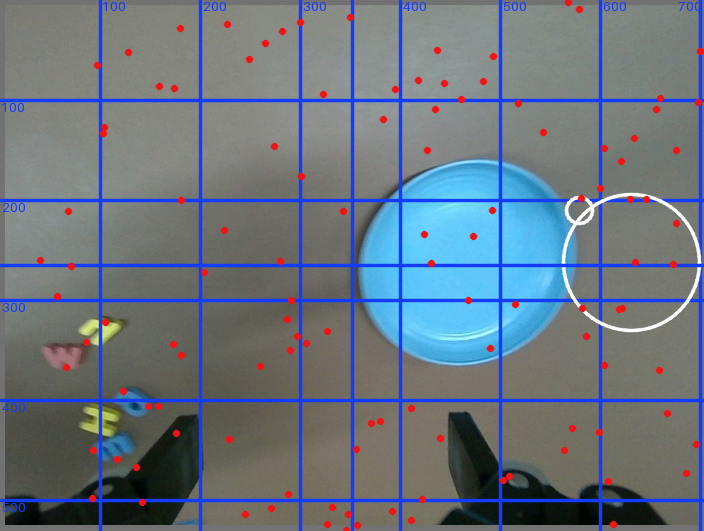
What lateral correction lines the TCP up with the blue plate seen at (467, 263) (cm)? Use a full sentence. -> Relative to the jaws, the side-to-side position of the blue plate seen at (467, 263) is 12.3 centimeters right.
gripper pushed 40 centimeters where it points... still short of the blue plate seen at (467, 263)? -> No
